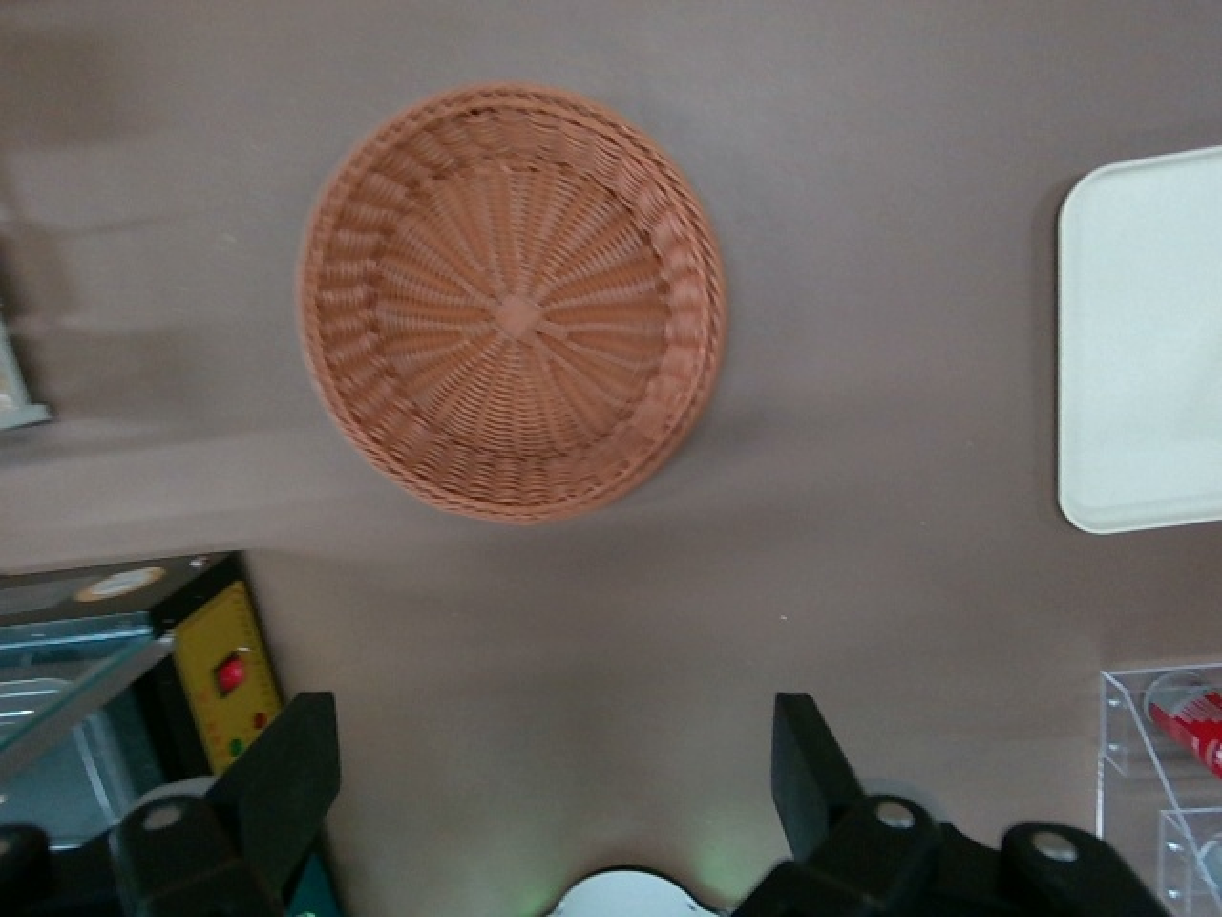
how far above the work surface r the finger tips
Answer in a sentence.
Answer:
The tool tip's height over the work surface is 16.6 in.
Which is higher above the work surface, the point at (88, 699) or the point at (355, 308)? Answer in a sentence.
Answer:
The one that's higher is the point at (88, 699).
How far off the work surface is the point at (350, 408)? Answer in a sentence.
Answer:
Relative to the work surface, the height of the point at (350, 408) is 2.2 in.
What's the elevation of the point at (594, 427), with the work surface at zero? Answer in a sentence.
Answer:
Measured up from the work surface, the point at (594, 427) is at 0.7 in.
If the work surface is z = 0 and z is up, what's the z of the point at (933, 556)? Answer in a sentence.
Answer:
Relative to the work surface, the height of the point at (933, 556) is 0.0 in.
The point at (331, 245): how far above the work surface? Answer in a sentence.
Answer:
Measured up from the work surface, the point at (331, 245) is at 1.9 in.
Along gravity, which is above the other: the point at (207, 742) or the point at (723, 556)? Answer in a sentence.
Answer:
The one that's higher is the point at (207, 742).
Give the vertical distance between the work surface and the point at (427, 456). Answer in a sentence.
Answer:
Measured up from the work surface, the point at (427, 456) is at 1.5 in.
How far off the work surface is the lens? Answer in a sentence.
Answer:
The camera is 22.2 in above the work surface.
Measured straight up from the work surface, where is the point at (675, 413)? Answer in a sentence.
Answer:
Relative to the work surface, the height of the point at (675, 413) is 2.1 in.
